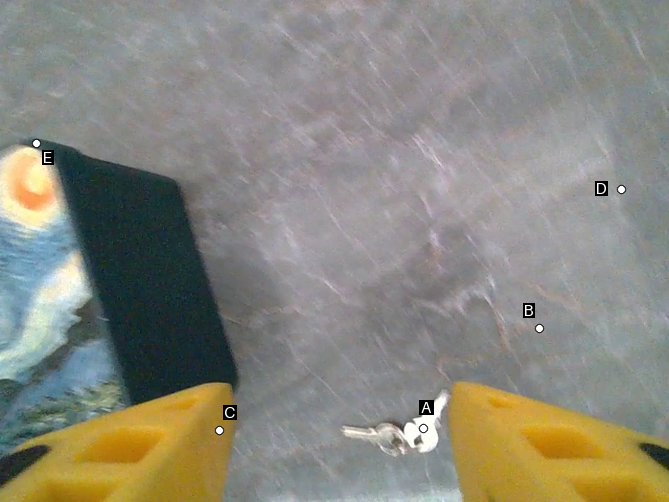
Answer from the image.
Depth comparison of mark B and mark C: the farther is mark B.
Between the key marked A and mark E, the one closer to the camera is mark E.
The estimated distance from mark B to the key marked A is 69 mm.
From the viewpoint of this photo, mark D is 168 mm away.
